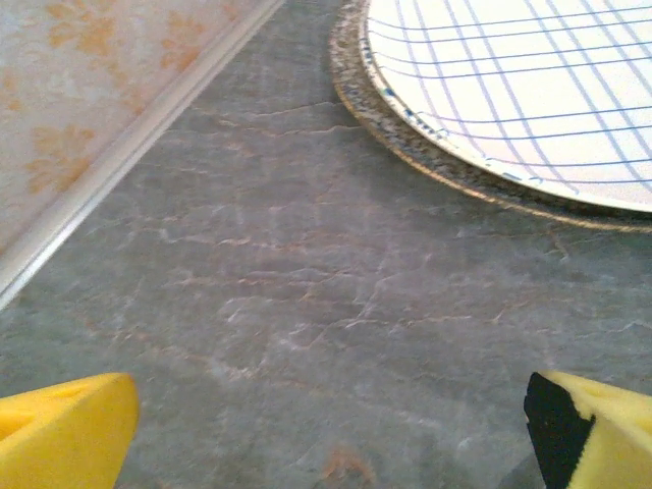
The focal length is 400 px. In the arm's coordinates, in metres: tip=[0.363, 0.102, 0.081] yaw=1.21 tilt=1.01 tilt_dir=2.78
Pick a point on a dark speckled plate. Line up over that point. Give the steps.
Dark speckled plate: at (357, 91)
Where the gripper would land: (329, 432)
Offset right in the picture ≈ 0.017 m
Offset up in the picture ≈ 0.169 m
Picture right, in the arm's axes = (cos(yaw), sin(yaw)) = (cos(1.21), sin(1.21)) = (0.353, 0.936)
Picture up, in the arm's axes = (-sin(yaw), cos(yaw)) = (-0.936, 0.353)
Move = offset right * picture right + offset up * picture up = 0.017 * (0.353, 0.936) + 0.169 * (-0.936, 0.353) = (-0.152, 0.076) m
Goal = tip + move = (0.363, 0.102) + (-0.152, 0.076) = (0.211, 0.178) m
Length of the move = sqrt((-0.152)^2 + 0.076^2) = 0.170 m
Lined up to begin with (within 0.02 m)? 0.170 >= 0.02, so no
